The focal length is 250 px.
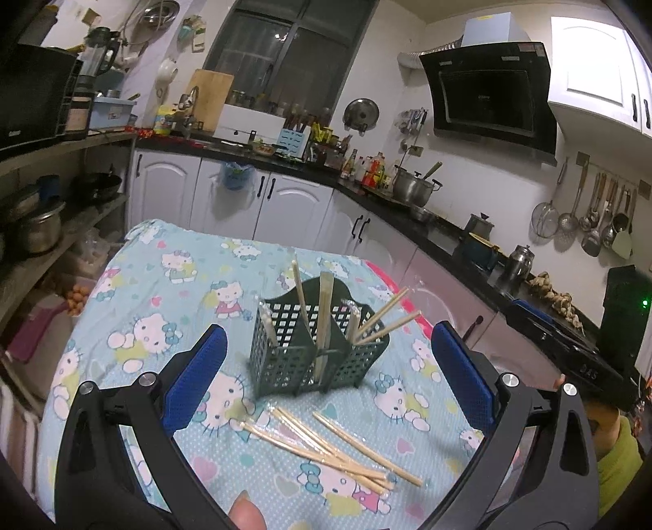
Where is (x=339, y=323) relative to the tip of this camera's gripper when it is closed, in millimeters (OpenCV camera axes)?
(22, 67, 259)

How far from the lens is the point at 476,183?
1.206m

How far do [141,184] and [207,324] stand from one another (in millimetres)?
1246

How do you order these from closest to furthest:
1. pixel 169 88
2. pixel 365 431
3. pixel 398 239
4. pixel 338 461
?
pixel 338 461, pixel 365 431, pixel 398 239, pixel 169 88

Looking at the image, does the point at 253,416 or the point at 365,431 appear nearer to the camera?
the point at 253,416

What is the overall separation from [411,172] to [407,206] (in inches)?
27.99

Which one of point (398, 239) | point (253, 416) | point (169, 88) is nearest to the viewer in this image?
point (253, 416)

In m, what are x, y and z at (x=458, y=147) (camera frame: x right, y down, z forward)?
(0.851, -0.716, 1.335)

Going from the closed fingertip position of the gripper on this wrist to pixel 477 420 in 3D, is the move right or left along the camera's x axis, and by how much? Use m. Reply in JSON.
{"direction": "right", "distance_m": 0.053}

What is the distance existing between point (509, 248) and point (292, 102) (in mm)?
1850

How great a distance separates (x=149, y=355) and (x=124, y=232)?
132.7 cm

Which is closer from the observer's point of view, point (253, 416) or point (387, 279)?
point (253, 416)

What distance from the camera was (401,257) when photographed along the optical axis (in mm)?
941

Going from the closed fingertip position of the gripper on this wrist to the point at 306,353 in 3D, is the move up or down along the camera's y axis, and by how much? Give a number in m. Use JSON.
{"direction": "down", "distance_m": 0.078}

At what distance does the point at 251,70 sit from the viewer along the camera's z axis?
1.554 metres

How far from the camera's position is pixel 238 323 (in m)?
0.419

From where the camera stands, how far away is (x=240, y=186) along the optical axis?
1282 millimetres

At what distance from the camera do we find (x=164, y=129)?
1.356 meters

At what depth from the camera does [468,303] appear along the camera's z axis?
64.0 cm

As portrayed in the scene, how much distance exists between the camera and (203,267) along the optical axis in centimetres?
52.8

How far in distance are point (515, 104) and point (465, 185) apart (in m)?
0.601

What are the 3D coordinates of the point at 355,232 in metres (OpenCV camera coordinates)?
(0.150, -0.134, 1.265)

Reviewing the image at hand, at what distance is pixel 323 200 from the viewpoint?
1.553m

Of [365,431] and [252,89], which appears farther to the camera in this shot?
[252,89]

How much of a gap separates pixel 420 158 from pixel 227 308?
171.3 centimetres

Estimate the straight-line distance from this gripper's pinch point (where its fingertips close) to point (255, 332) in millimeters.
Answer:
220

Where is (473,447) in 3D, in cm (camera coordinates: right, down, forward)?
(25.6, 32.6, 28.7)
